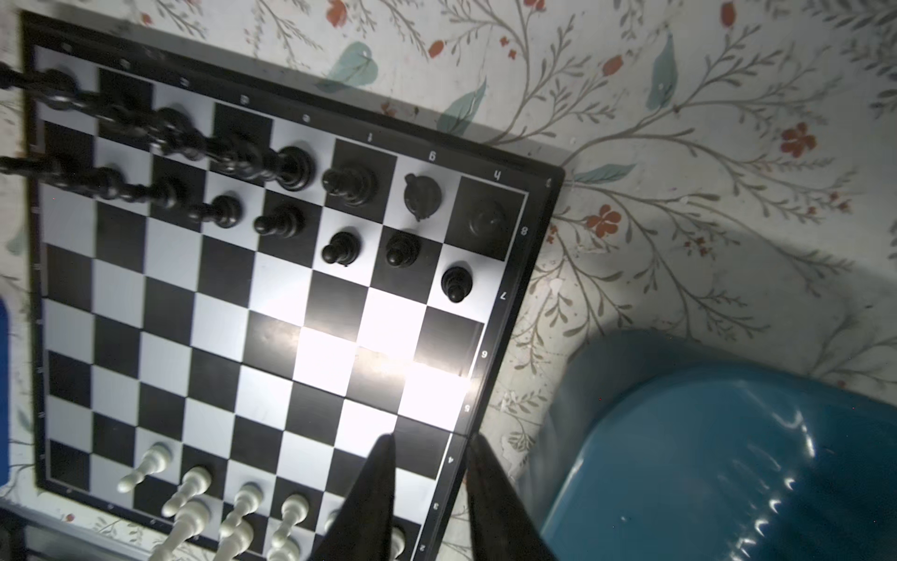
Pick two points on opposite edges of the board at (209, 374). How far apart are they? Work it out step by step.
True span ~ 28.2 cm
Edges: (162, 531), (294, 91)
Span in the image = sqrt((294 - 162)**2 + (531 - 91)**2) = 459 px
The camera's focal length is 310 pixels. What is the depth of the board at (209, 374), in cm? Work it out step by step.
Distance = focal length * true span / span in the image = 310 * 28.2 / 459 = 19.0 cm
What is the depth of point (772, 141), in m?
0.148
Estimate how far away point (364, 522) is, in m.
0.062
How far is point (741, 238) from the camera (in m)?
0.158
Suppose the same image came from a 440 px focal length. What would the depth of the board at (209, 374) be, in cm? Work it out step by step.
Distance = focal length * true span / span in the image = 440 * 28.2 / 459 = 27.0 cm
